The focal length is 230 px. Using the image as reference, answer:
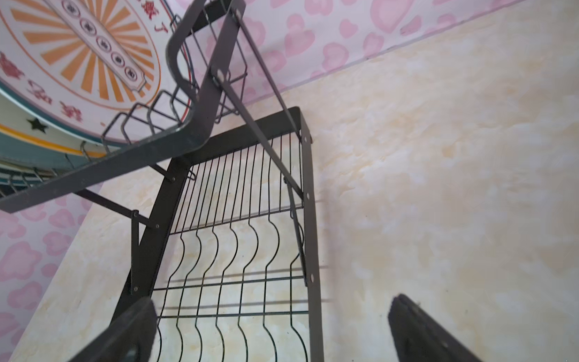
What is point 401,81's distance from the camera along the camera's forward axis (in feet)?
1.370

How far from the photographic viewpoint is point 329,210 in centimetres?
34.6

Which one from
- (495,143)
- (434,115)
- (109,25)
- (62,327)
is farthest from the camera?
(62,327)

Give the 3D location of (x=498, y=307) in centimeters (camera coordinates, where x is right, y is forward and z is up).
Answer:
(19.2, 23.4, -10.9)

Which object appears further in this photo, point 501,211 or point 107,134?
point 501,211

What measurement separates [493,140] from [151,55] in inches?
16.22

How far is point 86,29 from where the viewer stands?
0.607 ft

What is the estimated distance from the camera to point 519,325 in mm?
224

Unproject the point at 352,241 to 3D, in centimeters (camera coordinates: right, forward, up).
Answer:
(8.0, 31.2, -7.3)

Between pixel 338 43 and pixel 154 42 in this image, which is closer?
pixel 154 42

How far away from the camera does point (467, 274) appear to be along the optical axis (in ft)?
0.832

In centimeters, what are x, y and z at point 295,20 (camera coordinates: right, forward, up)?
(1.1, 45.9, 29.6)

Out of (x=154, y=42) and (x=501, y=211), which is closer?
(x=154, y=42)

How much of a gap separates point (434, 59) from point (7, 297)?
1.041 metres

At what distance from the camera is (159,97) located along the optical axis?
0.750 ft

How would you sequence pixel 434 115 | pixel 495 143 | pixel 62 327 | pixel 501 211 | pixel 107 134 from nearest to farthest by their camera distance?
pixel 107 134 < pixel 501 211 < pixel 495 143 < pixel 434 115 < pixel 62 327

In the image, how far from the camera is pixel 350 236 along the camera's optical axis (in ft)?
1.039

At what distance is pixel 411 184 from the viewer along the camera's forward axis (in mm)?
322

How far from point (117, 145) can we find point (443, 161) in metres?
0.363

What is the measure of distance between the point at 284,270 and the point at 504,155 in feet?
0.978

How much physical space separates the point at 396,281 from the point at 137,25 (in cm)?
37.8

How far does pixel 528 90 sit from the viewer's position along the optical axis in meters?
0.327

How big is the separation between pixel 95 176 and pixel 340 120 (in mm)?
364
